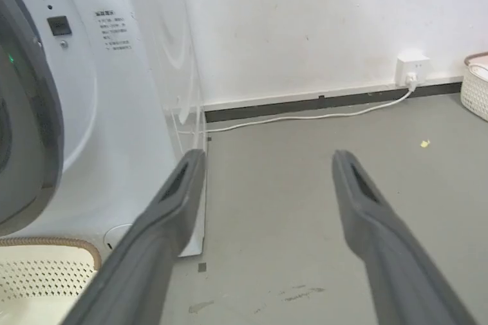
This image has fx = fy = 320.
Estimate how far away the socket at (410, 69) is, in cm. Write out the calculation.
Real span ~ 11.9 cm
Endpoints: (396, 69), (430, 69)
Span in the image = 430 - 396 = 34 px
Depth = focal length * real span / span in the image = 320 * 11.9 / 34 = 112.0 cm
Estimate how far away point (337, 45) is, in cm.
98.1
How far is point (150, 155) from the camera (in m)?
0.476
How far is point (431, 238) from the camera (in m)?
0.659
